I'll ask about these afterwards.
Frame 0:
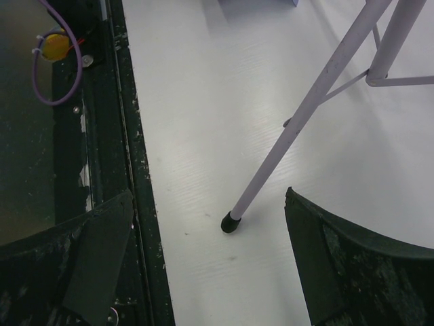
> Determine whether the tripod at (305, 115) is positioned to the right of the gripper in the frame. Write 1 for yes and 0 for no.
1
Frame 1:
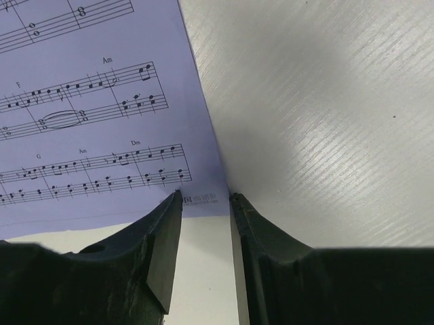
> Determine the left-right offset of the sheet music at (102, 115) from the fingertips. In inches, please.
From here, 2.1 inches to the left.
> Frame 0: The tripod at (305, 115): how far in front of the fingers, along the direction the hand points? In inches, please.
3.7 inches in the pointing direction.
